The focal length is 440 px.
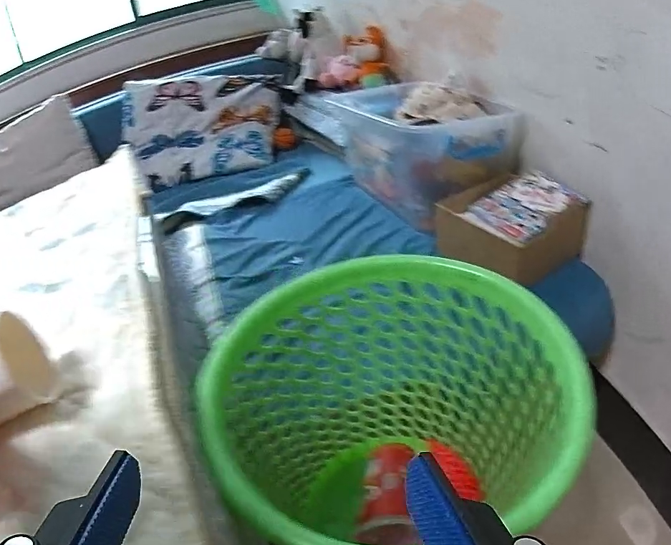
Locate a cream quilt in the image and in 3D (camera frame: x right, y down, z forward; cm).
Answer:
(96, 326), at (-18.1, 3.7, 29.9)

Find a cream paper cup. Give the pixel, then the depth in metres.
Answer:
(11, 374), 0.193 metres

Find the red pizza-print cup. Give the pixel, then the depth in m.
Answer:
(380, 490), 0.369 m

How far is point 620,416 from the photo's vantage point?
79.2 cm

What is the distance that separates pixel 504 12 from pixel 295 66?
0.976 meters

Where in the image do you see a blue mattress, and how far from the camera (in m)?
(304, 224), 1.045 m

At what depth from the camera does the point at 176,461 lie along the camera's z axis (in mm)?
200

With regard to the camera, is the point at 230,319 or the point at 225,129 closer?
the point at 230,319

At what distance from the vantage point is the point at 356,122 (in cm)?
103.0

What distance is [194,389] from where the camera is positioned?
290mm

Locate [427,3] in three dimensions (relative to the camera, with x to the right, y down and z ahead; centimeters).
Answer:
(27.3, -74.1, 102.7)

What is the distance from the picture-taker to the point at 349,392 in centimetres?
44.2

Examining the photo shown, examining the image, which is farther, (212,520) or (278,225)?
(278,225)

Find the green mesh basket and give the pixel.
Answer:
(397, 268)

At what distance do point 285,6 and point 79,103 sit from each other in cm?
105.7

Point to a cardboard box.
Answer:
(519,224)

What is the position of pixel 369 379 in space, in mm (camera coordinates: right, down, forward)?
(36, 108, 442)

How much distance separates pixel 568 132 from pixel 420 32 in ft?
1.825

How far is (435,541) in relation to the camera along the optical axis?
0.086m

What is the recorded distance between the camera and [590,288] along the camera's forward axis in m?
0.763

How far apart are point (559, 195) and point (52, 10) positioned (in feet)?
8.410

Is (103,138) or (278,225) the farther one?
(103,138)

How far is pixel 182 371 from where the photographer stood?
0.957ft
